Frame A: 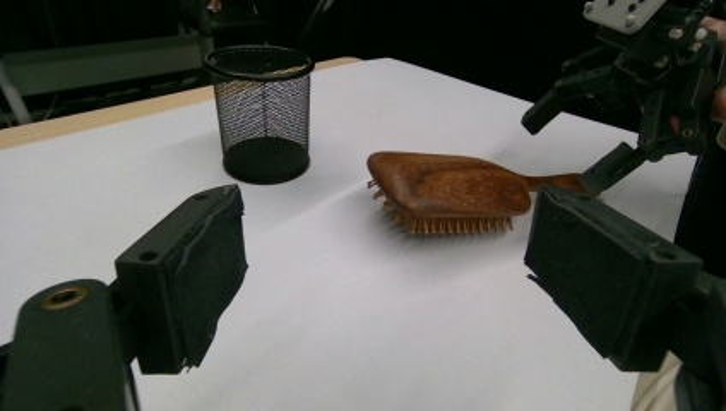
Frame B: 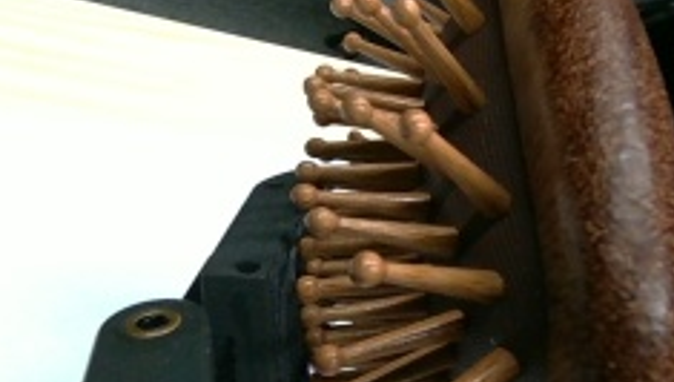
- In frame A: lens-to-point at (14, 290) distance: 22.2 centimeters.
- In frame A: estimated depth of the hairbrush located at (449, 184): 28.4 centimeters.
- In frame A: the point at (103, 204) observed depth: 29.3 centimeters.
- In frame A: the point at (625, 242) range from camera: 7.4 centimeters.
